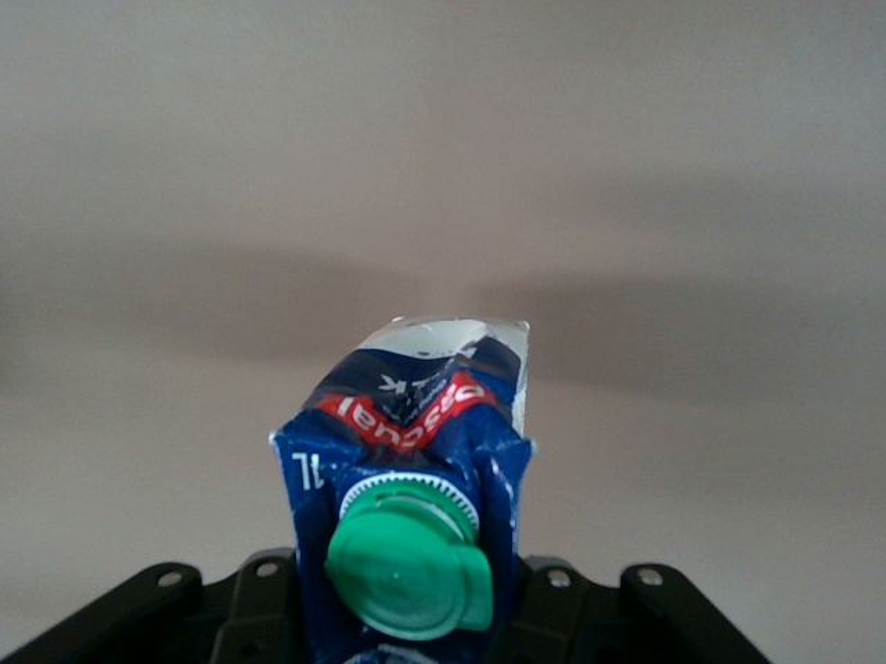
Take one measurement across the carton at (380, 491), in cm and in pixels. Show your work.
Actual span ≈ 4.9 cm
Edge pixels: (287, 491), (519, 491)
Span in the image = 519 - 287 = 232 px
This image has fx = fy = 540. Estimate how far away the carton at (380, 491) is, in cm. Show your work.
Depth = focal length × actual span / span in the image = 540 × 4.9 / 232 = 11.4 cm
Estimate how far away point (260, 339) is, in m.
0.466
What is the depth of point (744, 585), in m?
0.546
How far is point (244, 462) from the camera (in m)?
0.523
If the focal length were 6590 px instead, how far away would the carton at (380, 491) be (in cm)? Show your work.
Depth = focal length × actual span / span in the image = 6590 × 4.9 / 232 = 139.2 cm
